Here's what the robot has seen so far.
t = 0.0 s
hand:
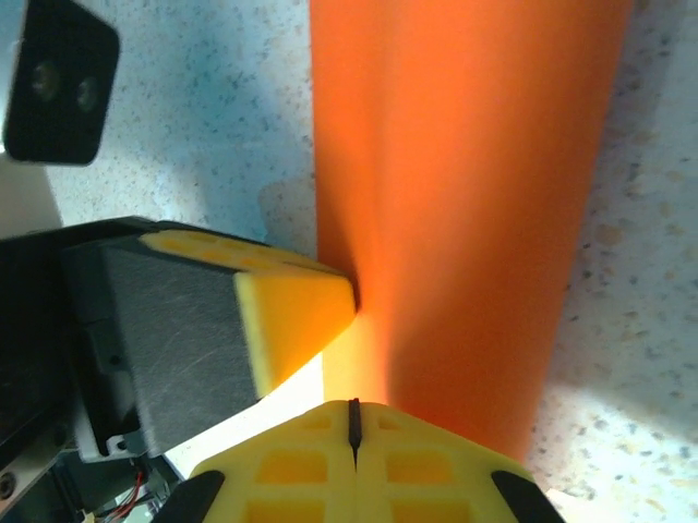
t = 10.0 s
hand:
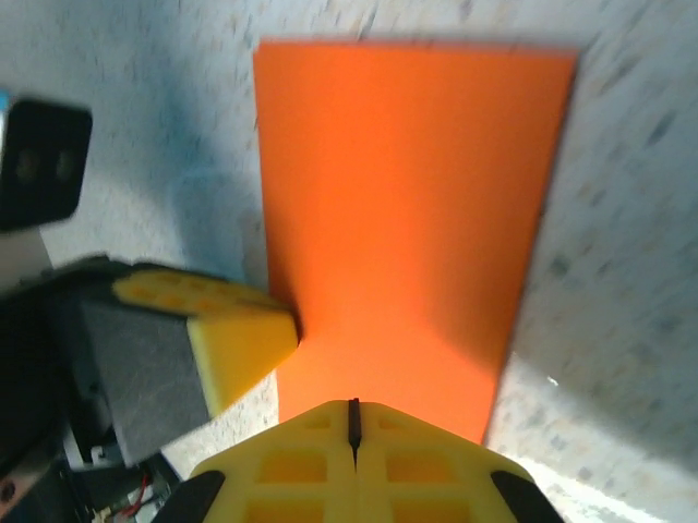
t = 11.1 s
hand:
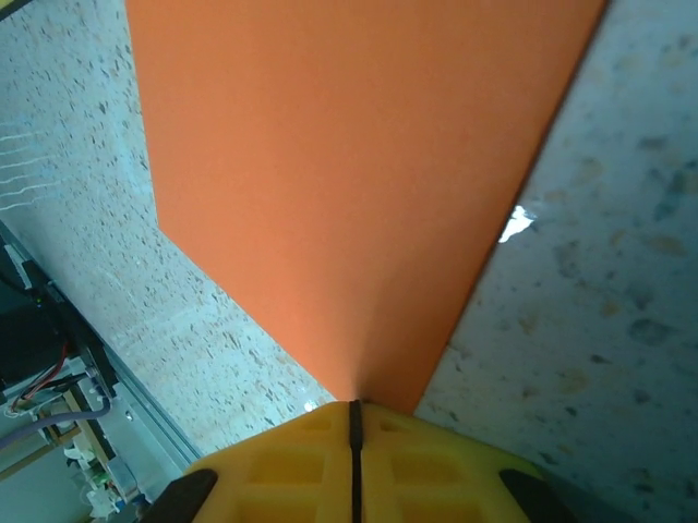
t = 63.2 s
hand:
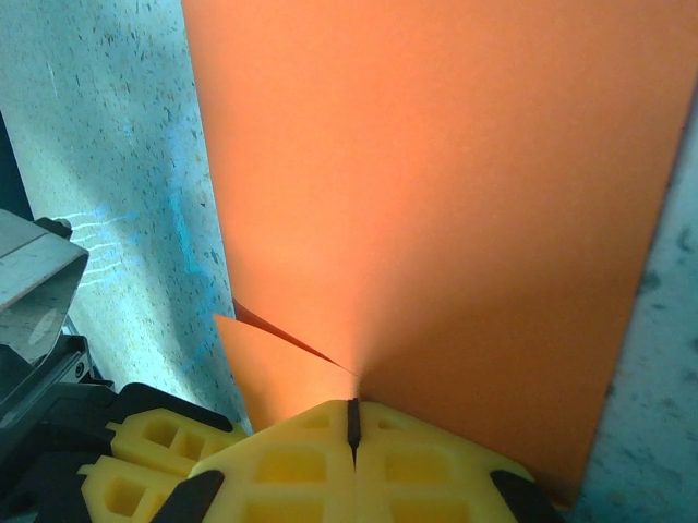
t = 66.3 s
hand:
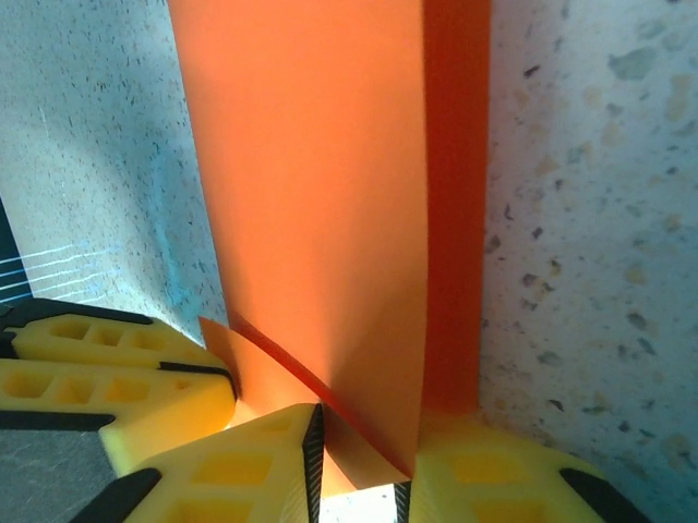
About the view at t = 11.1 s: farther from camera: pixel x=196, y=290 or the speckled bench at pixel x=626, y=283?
Pixel x=196, y=290

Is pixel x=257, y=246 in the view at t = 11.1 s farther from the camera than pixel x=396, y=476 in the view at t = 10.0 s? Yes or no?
Yes

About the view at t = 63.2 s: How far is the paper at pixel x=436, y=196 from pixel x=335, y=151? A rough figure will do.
0.02 m

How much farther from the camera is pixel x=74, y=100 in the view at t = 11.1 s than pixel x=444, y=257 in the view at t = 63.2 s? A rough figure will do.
0.08 m

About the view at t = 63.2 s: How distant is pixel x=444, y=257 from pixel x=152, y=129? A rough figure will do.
0.12 m

